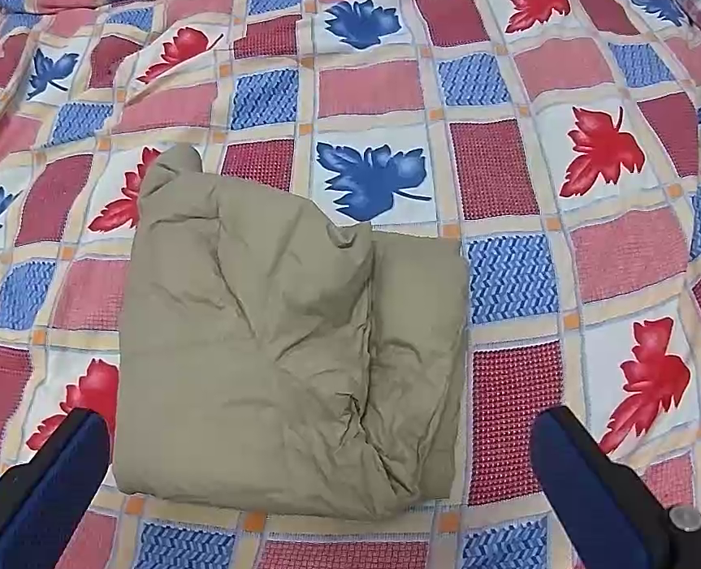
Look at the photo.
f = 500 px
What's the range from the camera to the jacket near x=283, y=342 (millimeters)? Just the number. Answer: 393
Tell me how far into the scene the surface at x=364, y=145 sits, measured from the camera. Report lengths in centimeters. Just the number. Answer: 61.7
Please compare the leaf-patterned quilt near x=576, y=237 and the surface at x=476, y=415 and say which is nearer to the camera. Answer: surface at x=476, y=415
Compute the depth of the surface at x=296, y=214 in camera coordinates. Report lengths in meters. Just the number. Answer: 0.414
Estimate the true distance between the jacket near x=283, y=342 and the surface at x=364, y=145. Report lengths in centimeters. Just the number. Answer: 32.3
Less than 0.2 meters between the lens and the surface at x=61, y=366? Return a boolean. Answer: false
